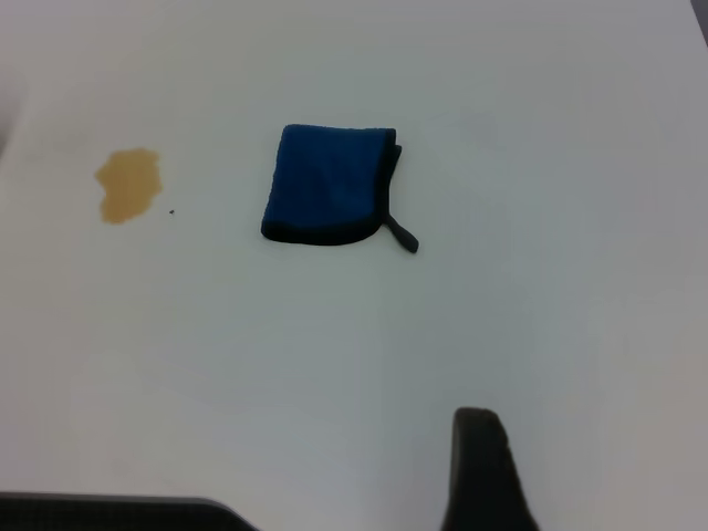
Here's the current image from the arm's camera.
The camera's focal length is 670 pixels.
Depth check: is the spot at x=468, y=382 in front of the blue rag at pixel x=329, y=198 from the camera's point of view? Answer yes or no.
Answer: Yes.
